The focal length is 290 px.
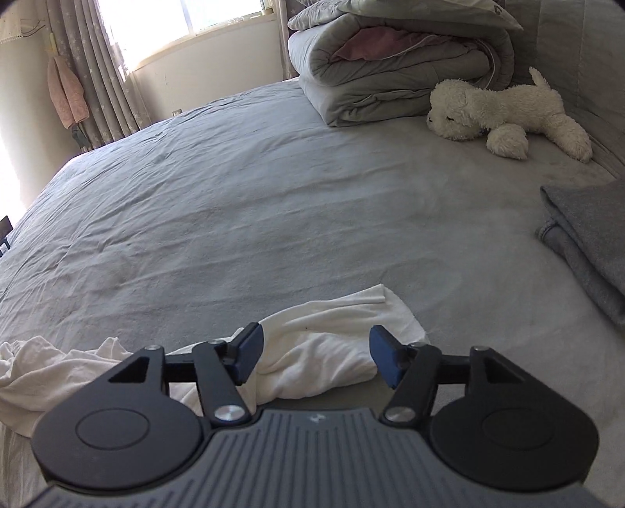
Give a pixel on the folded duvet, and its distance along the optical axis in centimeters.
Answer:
(391, 66), 50.4 centimeters

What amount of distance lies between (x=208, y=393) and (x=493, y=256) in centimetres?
28.3

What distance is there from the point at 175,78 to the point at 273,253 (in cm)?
244.0

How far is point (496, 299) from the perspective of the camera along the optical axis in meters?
0.22

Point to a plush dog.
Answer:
[508,114]

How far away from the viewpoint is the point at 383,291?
9.94 inches

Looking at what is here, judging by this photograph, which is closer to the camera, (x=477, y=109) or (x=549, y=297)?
(x=549, y=297)

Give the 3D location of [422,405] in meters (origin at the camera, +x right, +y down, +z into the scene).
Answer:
(0.027, 0.037, 0.062)

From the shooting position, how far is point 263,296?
27.9 centimetres

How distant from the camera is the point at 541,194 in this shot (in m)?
0.24

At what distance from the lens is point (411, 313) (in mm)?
234

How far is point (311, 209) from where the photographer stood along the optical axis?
1.195 ft

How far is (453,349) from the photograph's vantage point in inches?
7.90

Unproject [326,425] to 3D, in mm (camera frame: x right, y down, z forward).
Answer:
(3, 36, 56)

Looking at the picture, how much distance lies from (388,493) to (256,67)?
2.54 meters

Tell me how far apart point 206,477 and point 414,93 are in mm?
684

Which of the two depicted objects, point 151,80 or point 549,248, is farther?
point 151,80

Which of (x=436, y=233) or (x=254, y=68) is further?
(x=254, y=68)

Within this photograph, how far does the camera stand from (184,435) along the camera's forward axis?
49 mm
